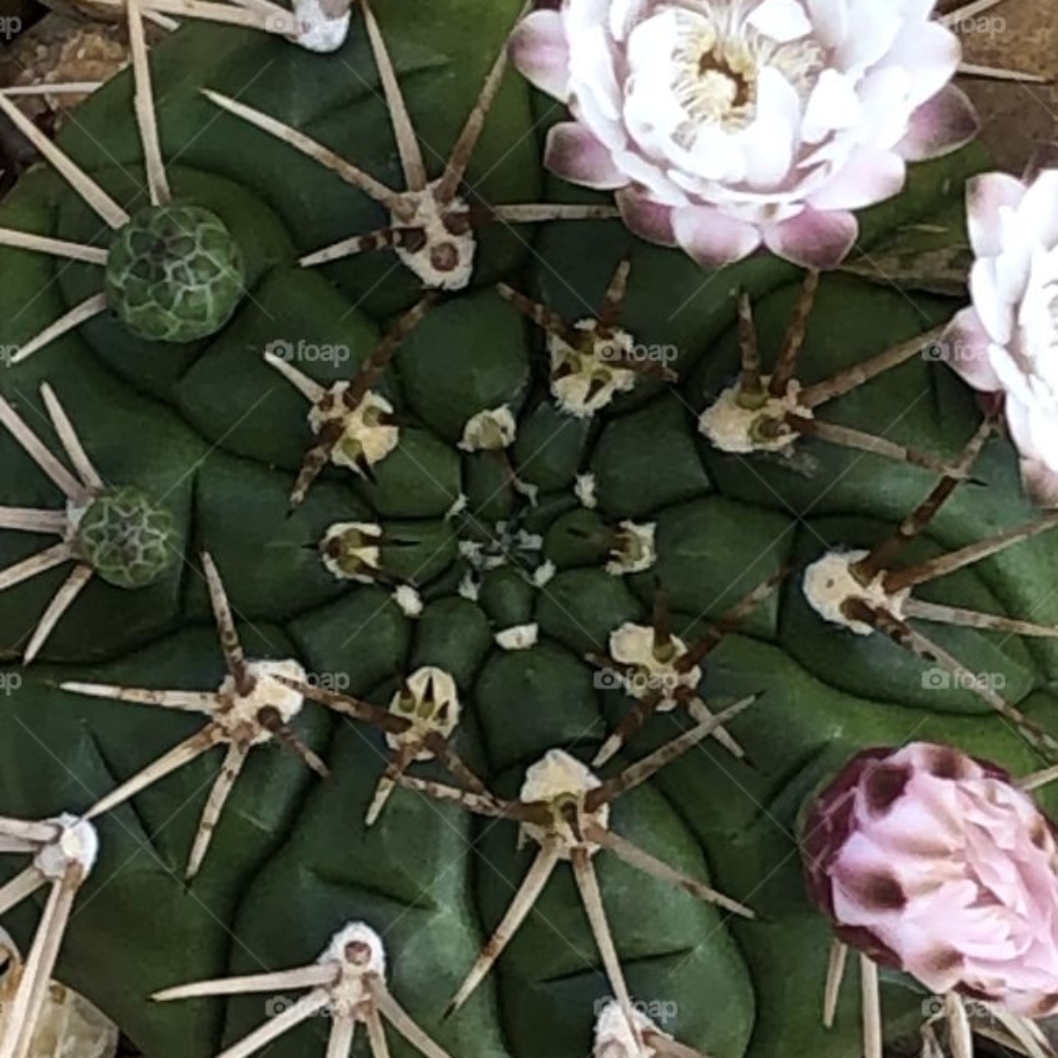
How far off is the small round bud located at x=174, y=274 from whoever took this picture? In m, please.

Roughly 0.318 m

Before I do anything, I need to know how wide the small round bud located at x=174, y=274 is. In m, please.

Roughly 0.014 m

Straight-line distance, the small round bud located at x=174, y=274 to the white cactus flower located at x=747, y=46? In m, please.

Roughly 0.063 m

